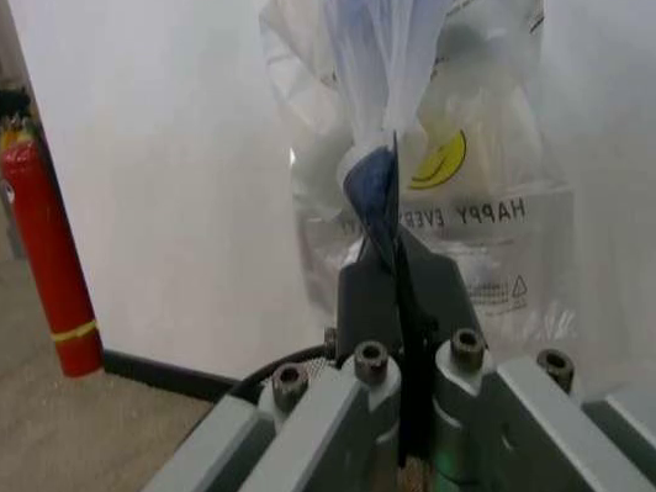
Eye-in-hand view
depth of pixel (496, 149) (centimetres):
40.8
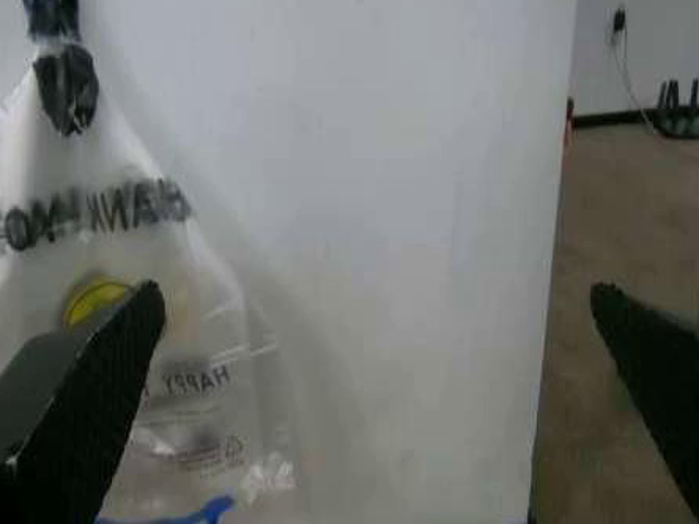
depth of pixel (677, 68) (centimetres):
255.1
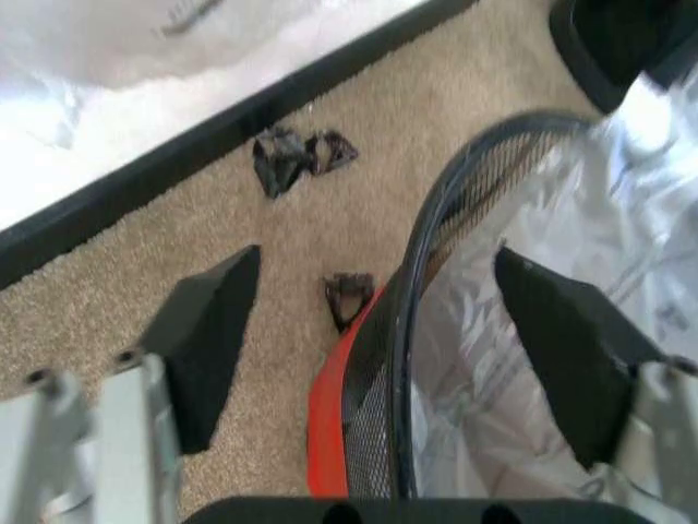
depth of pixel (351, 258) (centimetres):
42.1
